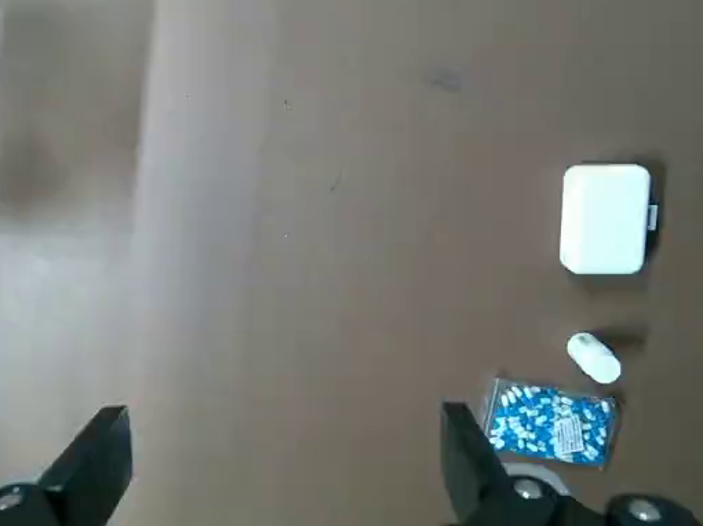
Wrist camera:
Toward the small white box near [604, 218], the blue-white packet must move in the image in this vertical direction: up.
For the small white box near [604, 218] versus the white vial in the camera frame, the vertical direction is up.
